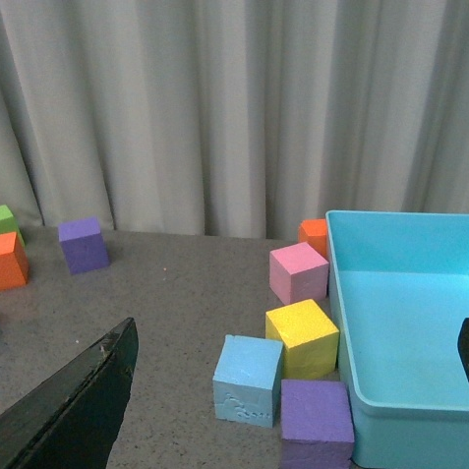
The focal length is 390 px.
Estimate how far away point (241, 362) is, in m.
0.381
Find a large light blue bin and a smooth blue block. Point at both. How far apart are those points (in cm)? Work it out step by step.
Large light blue bin: pixel (411, 274), depth ≈ 59.9 cm
Smooth blue block: pixel (248, 376), depth ≈ 36.8 cm
Difference in the image plane ≈ 25.6 cm
Depth difference = 59.9 − 36.8 = 23.1 cm
Distance = √(difference in the image plane² + depth difference²) = √(25.6² + 23.1²) = 34.5 cm
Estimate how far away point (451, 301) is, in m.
0.544
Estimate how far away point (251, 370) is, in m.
0.373
